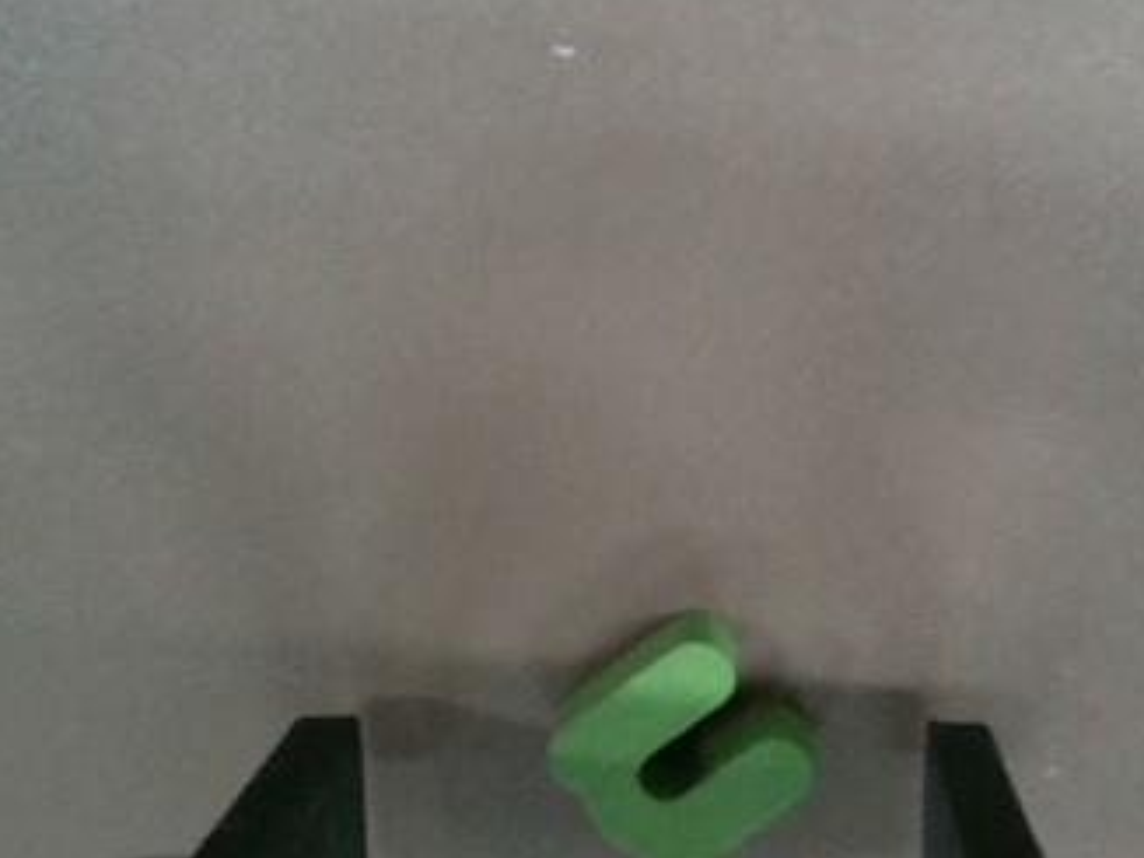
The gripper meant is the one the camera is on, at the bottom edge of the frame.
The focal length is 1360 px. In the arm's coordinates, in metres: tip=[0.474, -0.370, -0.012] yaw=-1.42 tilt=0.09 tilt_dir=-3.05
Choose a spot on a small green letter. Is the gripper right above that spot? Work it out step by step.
Small green letter: pixel (683, 737)
Spot straight below the gripper: (639, 829)
Gap right in the picture ≈ 0.006 m
Gap up in the picture ≈ 0.014 m
Picture right, in the arm's axes = (cos(yaw), sin(yaw)) = (cos(-1.42), sin(-1.42)) = (0.150, -0.989)
Picture up, in the arm's axes = (-sin(yaw), cos(yaw)) = (0.989, 0.150)
Move = gap right * picture right + gap up * picture up = 0.006 * (0.150, -0.989) + 0.014 * (0.989, 0.150) = (0.015, -0.004) m
Goal = tip + move = (0.474, -0.370) + (0.015, -0.004) = (0.489, -0.374) m
Length of the move = sqrt(0.015^2 + (-0.004)^2) = 0.016 m
Lined up (within 0.02 m)? 0.016 < 0.02, so yes
